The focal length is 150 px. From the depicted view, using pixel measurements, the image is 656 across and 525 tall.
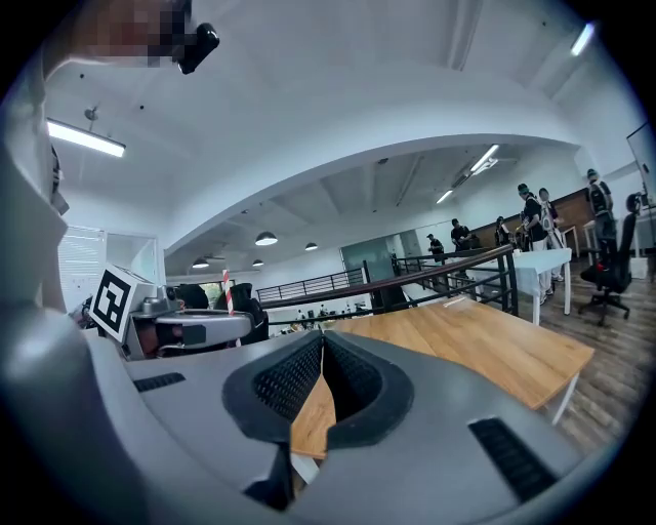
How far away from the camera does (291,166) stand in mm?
1466

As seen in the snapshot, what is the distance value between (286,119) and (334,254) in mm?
5887

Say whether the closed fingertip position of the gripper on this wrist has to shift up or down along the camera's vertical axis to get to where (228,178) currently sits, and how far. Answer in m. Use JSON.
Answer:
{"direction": "up", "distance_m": 1.106}

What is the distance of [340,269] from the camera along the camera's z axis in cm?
710.4

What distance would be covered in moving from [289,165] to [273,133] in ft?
1.999

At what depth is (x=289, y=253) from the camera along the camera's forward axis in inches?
293.96

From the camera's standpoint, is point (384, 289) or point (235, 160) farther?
point (235, 160)

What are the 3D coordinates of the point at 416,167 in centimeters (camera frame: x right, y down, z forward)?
(264.1, -270.4, 382.5)

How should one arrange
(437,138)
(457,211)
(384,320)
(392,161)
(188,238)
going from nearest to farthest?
(384,320), (437,138), (188,238), (392,161), (457,211)

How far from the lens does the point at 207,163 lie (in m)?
1.807

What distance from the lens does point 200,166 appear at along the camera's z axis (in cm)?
185.0

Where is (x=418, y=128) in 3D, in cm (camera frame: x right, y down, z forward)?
(92.1, -131.4, 115.0)

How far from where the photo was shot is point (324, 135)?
4.557 ft

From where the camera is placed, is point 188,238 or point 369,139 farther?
point 188,238

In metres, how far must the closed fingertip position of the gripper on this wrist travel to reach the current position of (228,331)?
0.110

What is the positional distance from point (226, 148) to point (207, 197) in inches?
30.02

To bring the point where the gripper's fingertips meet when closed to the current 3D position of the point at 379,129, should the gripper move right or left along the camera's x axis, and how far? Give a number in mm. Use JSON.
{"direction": "right", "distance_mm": 535}

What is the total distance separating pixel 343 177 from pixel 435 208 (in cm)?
453.0

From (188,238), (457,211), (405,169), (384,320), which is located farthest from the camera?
(457,211)

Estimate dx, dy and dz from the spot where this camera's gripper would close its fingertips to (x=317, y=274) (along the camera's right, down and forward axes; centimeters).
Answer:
(-46.9, 66.9, 717.0)

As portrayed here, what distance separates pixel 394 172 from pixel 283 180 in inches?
163.99

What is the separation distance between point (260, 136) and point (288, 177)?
2.764 ft

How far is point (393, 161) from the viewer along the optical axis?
3.682 meters

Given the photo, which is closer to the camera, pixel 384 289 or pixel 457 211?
pixel 384 289

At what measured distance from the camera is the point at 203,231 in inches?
79.39

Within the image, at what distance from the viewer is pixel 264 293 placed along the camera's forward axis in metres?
7.795

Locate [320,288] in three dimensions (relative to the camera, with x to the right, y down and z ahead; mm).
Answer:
(-339, 1436, 7413)
